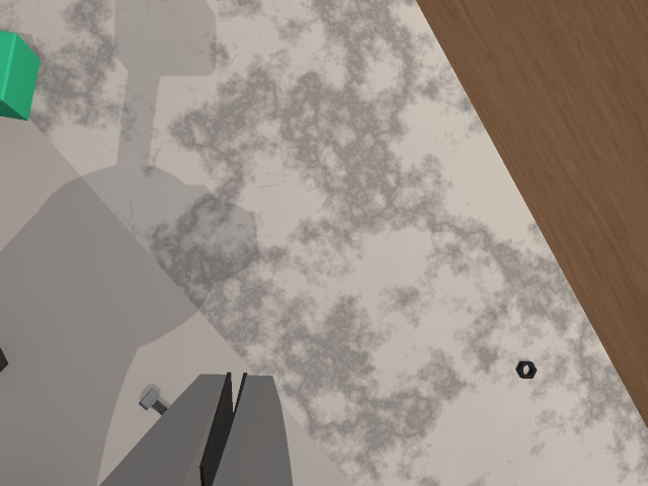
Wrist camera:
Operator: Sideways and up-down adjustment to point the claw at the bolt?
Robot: Move 6.9 cm left and 10.0 cm down.
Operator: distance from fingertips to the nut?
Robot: I'd put it at 24.3 cm.
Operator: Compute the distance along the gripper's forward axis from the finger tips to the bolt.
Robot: 12.4 cm from the fingertips.
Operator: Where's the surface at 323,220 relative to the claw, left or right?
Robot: Easy: right.
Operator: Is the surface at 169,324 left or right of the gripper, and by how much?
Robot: My estimate is 6.5 cm left.
